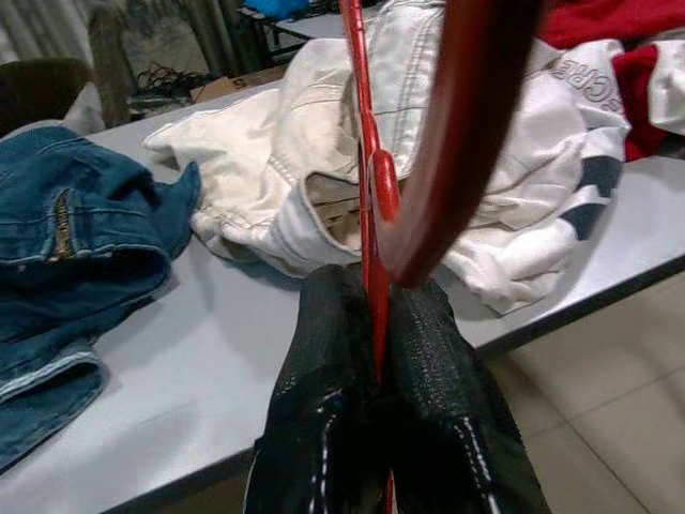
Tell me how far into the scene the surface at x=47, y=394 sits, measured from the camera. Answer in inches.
Estimated at 9.8 inches.
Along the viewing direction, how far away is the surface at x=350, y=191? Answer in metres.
Roughly 0.264 metres.
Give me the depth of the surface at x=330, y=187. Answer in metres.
I'd say 0.252 metres.
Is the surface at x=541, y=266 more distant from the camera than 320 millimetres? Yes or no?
no
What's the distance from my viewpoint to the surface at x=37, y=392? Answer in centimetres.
The depth is 25.1 centimetres.
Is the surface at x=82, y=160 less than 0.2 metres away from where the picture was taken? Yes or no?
no
